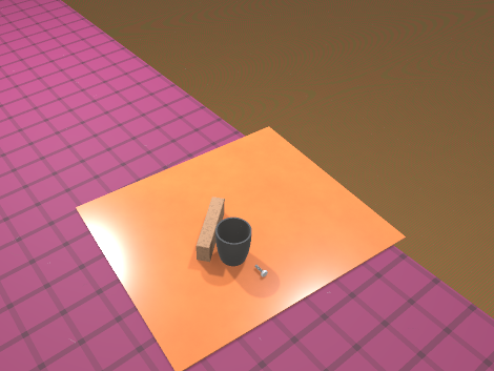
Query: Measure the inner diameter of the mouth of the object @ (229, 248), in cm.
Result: About 4.3 cm
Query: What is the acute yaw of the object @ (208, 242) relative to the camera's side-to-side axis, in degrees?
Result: About 80°
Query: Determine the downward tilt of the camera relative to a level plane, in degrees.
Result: About 43°
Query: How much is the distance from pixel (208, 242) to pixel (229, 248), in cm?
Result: About 3.7 cm
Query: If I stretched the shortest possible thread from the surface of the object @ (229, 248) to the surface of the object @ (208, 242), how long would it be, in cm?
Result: About 0.5 cm
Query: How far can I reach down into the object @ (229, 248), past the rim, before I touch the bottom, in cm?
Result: About 5.0 cm
